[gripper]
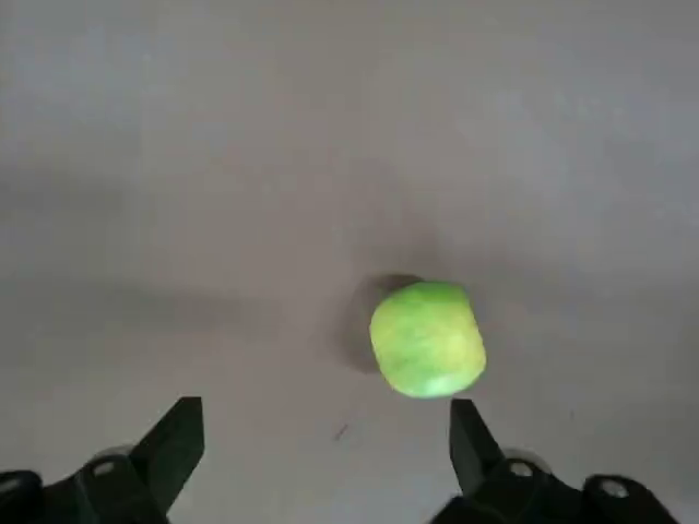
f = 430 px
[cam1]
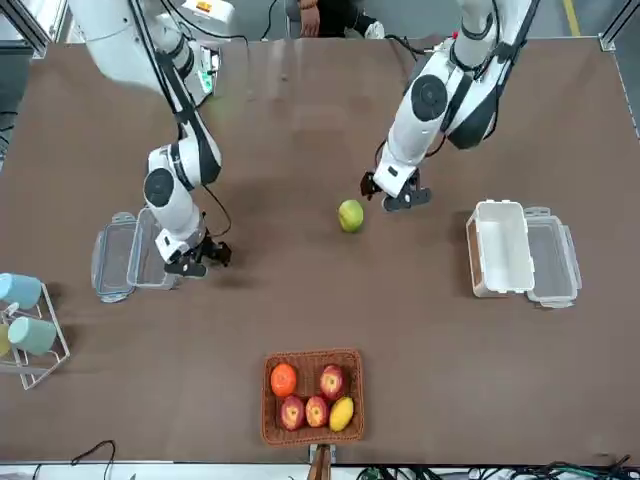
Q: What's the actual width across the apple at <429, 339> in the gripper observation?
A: My estimate is 2.8 in.
